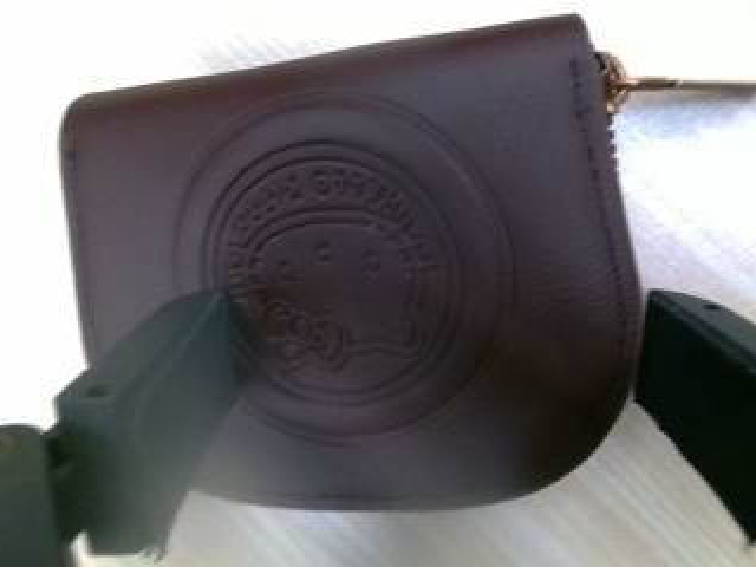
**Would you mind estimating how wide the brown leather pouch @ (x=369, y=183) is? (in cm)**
My estimate is 10.5 cm.

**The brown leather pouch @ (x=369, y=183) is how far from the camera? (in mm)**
Looks like 88 mm.

